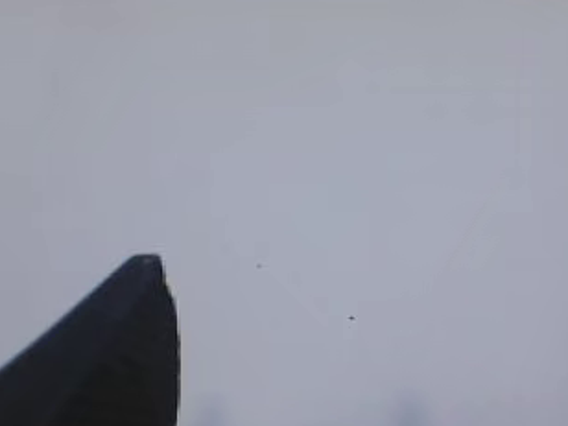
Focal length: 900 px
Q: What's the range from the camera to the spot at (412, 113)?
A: Roughly 418 millimeters.
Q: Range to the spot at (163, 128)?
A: Roughly 428 millimeters.
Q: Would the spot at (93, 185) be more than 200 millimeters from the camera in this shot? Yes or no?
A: Yes.
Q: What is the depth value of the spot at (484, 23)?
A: Roughly 442 millimeters.
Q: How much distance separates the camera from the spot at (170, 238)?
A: Roughly 398 millimeters.
